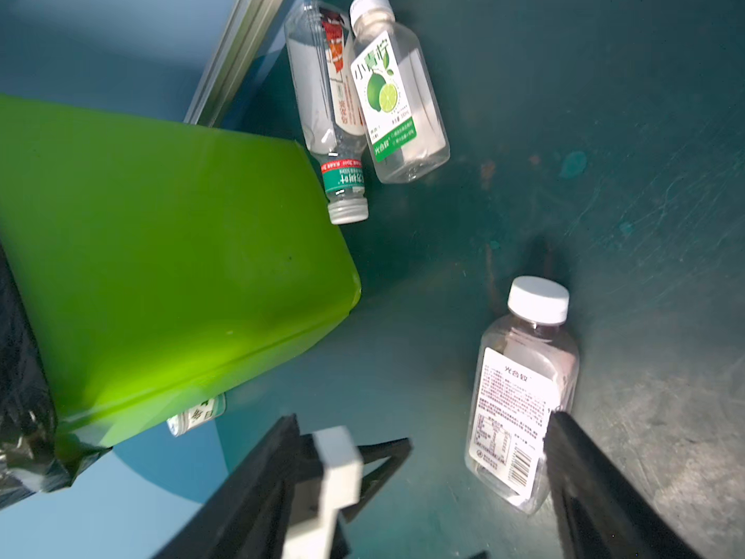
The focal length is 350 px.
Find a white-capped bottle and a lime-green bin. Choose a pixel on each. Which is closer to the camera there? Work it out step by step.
White-capped bottle: pixel (529, 361), depth ≈ 24.7 cm
Lime-green bin: pixel (180, 258), depth ≈ 29.3 cm
Comparison: 24.7 < 29.3
Answer: white-capped bottle
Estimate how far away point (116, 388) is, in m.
0.235
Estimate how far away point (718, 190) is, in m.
0.204
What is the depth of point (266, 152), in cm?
42.2
